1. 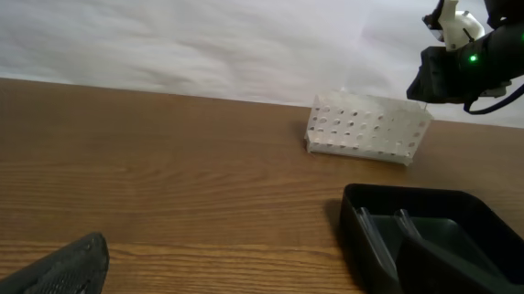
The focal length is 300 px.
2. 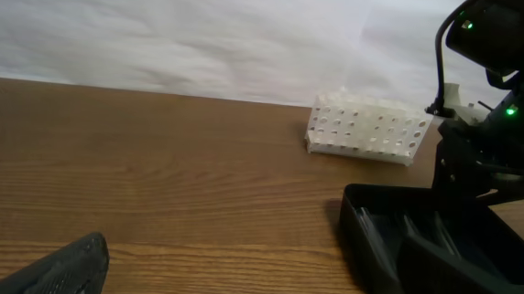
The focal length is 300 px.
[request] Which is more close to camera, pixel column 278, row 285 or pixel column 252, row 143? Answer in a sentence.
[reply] Comparing how far pixel column 278, row 285 and pixel column 252, row 143 are from the camera, the nearer is pixel column 278, row 285.
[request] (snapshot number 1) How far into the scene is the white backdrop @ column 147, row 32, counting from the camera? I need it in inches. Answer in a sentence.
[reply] In camera coordinates, the white backdrop @ column 147, row 32 has a depth of 21.5 inches.
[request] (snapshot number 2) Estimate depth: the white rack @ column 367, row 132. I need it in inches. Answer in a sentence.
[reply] The z-distance from the camera to the white rack @ column 367, row 132 is 19.4 inches.
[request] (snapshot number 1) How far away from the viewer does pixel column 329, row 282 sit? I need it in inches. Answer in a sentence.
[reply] The distance from the camera to pixel column 329, row 282 is 11.6 inches.
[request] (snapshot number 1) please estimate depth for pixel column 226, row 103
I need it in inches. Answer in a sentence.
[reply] Measured from the camera, pixel column 226, row 103 is 24.3 inches away.
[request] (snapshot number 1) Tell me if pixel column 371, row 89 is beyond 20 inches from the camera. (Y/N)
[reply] Y
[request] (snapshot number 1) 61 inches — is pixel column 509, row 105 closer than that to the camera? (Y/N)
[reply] Y
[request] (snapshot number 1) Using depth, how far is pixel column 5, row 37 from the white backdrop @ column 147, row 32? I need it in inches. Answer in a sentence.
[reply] In the real scene, pixel column 5, row 37 and the white backdrop @ column 147, row 32 are separated by 10.1 inches, point to point.
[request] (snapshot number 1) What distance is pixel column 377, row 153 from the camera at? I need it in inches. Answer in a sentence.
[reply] The range from the camera to pixel column 377, row 153 is 20.1 inches.
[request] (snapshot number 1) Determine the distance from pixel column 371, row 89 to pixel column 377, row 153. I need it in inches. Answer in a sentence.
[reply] As the crow flies, pixel column 371, row 89 to pixel column 377, row 153 is 8.2 inches.
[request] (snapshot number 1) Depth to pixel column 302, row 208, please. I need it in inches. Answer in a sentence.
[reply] Pixel column 302, row 208 is at a depth of 14.9 inches.
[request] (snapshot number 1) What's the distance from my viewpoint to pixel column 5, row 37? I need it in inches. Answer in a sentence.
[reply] The depth at pixel column 5, row 37 is 20.5 inches.
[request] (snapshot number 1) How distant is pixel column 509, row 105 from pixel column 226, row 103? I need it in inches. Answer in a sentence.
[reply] distance from pixel column 226, row 103 to pixel column 509, row 105 is roughly 26.4 inches
